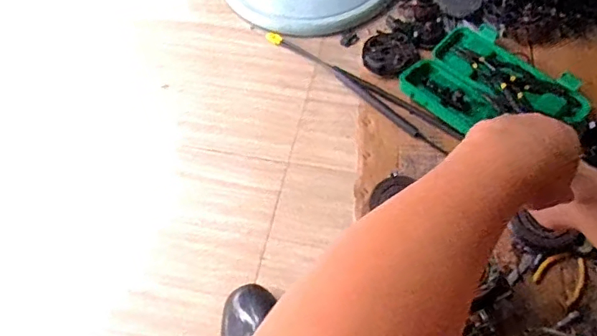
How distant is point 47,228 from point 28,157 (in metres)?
0.161

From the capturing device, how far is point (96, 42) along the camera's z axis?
1120mm

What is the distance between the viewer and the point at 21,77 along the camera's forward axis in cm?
110.3

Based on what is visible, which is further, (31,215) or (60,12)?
(60,12)

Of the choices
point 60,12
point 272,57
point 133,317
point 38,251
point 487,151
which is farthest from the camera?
point 60,12

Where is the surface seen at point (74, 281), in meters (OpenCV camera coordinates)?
(-0.365, 0.186, 0.896)

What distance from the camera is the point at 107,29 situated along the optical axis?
113.6cm

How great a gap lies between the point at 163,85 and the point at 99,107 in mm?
133

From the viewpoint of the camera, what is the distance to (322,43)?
3.483 feet

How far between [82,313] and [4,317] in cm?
12.2

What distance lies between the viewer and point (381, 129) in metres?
0.931

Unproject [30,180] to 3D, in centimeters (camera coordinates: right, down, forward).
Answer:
(-48.8, 2.3, 100.2)

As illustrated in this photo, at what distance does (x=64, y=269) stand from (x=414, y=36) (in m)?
0.757

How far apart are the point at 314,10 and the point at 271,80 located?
18.2 cm

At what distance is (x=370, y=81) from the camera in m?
0.978

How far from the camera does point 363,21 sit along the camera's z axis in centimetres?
106.3

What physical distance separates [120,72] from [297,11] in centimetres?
37.7

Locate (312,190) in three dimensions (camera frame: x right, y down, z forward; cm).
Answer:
(2.6, 3.8, 90.8)

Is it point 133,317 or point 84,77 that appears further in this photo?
point 84,77

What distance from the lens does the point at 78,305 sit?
0.870 meters

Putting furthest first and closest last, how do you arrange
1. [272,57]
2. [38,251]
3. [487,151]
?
[272,57]
[38,251]
[487,151]

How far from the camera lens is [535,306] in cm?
77.4

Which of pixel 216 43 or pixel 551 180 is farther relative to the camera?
pixel 216 43
